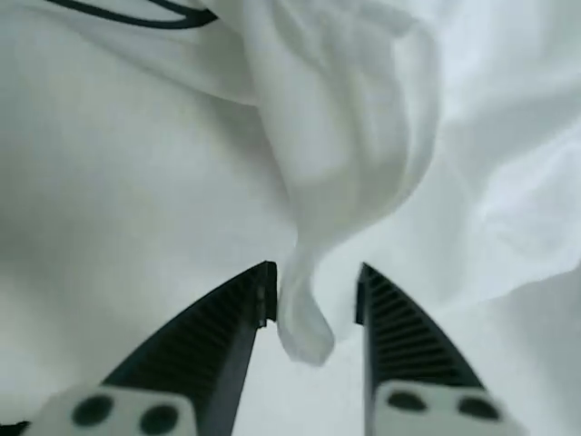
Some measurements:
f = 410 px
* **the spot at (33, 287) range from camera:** 6.6 inches.
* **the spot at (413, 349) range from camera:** 3.9 inches.
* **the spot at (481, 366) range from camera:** 7.3 inches.
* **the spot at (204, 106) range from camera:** 5.7 inches.
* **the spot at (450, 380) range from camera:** 3.5 inches.
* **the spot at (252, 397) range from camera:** 7.5 inches.
